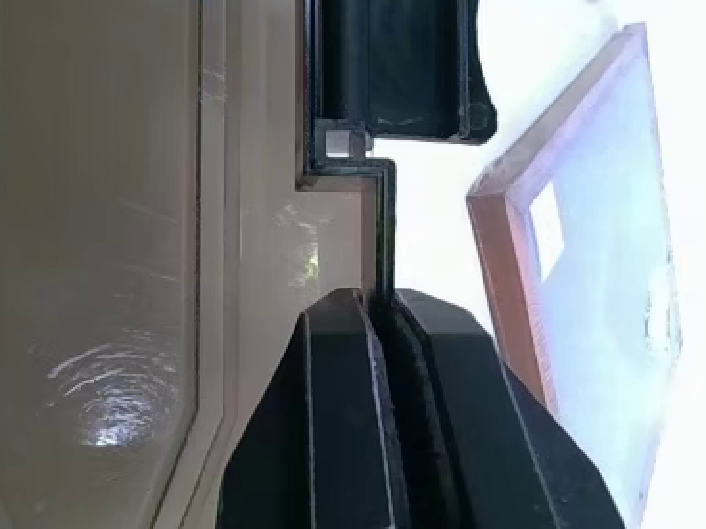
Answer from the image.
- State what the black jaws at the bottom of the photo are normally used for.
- They are used to grasp and hold objects.
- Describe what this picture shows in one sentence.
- Black gripper jaws reach up from the bottom toward a thin dark strip at the edge of a glossy beige panel, with a black part above and a tilted, pale-faced panel with a reddish-brown edge on the right against a bright white background.
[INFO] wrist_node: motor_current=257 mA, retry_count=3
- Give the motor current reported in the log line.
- 257 mA
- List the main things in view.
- Black gripper jaws, glossy beige panel, black part with a thin strip, tilted pale panel with a reddish-brown edge
- depth of the point at <407, 27>
Roughly is fine.
- Around 10 cm.
